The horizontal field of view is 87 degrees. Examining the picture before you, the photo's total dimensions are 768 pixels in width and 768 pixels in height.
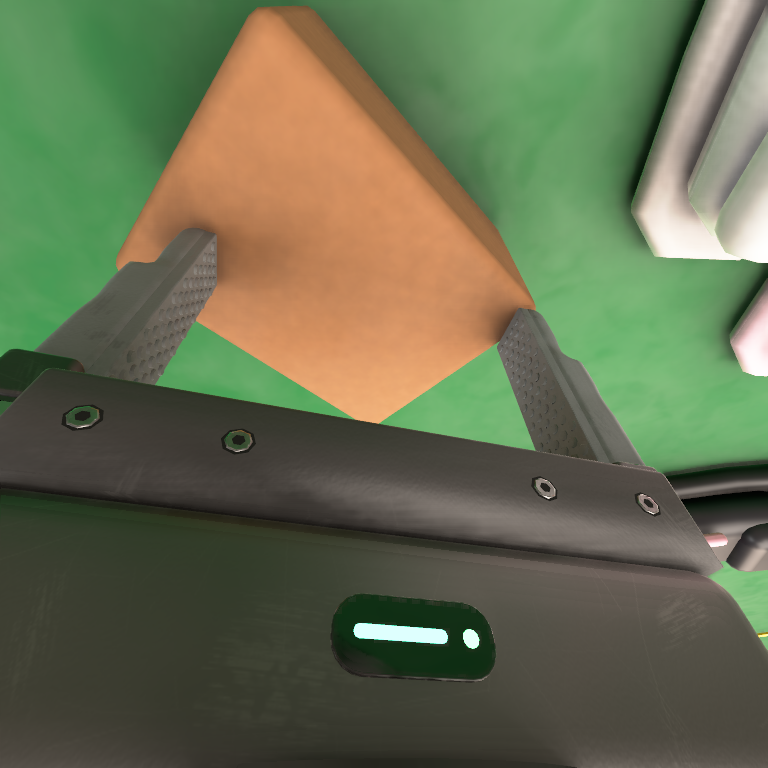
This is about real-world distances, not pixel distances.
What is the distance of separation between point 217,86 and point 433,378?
0.124 metres

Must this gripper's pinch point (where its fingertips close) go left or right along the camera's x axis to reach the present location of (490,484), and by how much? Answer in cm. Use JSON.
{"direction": "right", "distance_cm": 2.2}

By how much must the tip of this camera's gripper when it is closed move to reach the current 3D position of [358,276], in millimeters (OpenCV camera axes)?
(-5, -6, -5)

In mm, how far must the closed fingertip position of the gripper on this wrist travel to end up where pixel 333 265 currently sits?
18

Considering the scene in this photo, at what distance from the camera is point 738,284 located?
0.235m

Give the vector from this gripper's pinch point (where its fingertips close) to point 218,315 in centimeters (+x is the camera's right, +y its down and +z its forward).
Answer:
(-6.0, 0.6, 0.6)

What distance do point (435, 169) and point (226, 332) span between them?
0.104 metres

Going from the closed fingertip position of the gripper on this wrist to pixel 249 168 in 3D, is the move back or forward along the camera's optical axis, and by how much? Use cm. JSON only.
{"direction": "back", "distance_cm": 3.0}

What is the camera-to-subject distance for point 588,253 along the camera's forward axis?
222 mm

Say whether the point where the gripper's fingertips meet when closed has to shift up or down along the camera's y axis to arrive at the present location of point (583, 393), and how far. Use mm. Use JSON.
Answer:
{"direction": "down", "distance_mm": 35}

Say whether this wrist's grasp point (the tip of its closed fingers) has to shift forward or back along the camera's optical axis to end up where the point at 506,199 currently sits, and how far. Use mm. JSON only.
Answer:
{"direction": "forward", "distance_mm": 53}

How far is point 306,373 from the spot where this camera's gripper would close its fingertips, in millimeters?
49

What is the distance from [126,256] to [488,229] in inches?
5.61

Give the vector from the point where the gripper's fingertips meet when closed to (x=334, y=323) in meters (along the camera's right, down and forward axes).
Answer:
(-0.015, 0.009, 0.009)

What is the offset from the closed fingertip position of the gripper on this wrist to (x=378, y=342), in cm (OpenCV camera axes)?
(0.2, 1.6, 1.5)

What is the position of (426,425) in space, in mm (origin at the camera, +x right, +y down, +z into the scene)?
(34, 33, 322)

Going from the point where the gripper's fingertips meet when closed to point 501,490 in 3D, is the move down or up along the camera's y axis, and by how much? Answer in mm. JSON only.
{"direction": "down", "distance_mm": 50}

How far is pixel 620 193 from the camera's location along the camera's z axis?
0.200 m

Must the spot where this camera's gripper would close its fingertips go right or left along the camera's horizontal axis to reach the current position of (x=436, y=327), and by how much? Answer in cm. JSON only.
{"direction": "right", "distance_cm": 2.5}

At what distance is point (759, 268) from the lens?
8.98 inches
